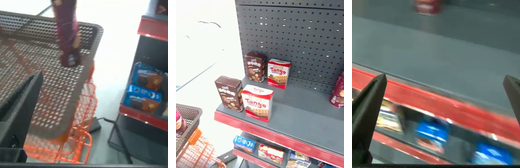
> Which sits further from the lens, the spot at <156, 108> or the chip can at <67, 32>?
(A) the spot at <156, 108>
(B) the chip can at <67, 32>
(A)
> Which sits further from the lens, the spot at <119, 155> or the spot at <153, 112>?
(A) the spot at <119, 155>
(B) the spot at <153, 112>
(A)
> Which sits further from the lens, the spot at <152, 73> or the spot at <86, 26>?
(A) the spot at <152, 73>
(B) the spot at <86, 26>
(A)
